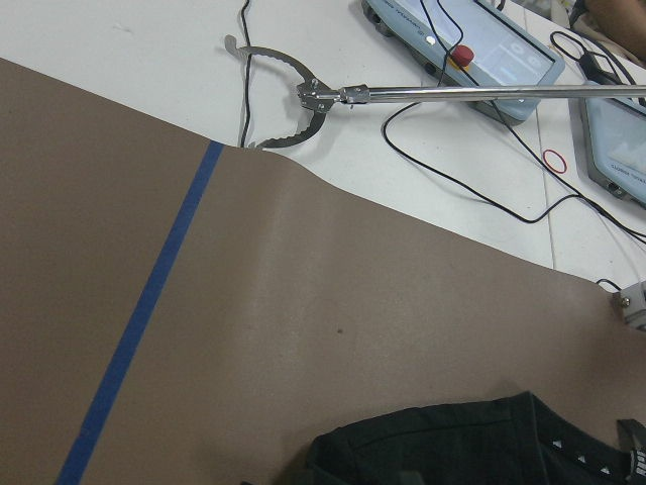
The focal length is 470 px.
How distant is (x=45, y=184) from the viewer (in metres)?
0.292

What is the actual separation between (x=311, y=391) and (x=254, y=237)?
0.109m

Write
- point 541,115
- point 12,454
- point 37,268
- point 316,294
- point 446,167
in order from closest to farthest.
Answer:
point 12,454 < point 37,268 < point 316,294 < point 446,167 < point 541,115

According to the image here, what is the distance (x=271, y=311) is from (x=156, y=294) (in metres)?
0.070

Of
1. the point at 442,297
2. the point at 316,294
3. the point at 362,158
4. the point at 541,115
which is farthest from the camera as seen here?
the point at 541,115

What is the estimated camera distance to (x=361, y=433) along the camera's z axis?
27.4 cm

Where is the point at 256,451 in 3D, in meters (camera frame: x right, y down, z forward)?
(-0.037, 0.114, 0.259)

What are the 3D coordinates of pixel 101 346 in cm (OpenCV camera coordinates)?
(-12.2, 5.5, 25.8)

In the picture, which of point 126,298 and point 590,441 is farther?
point 590,441

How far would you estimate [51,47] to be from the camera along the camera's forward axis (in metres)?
0.479

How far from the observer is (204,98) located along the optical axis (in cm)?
51.4

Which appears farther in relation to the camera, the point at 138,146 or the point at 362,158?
the point at 362,158

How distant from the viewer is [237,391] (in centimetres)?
27.1

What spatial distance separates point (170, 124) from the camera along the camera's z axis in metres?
0.346

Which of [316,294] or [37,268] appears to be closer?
[37,268]

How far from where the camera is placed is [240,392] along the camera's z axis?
27.1cm

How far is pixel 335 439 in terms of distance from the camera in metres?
0.265

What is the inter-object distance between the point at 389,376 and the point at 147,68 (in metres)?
0.414

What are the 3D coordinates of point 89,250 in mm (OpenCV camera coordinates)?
(-140, 3, 281)

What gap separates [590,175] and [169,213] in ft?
2.059

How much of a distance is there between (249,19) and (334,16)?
0.134 metres

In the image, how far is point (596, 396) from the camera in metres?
0.358

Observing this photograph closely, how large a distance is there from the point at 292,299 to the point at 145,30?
401 mm
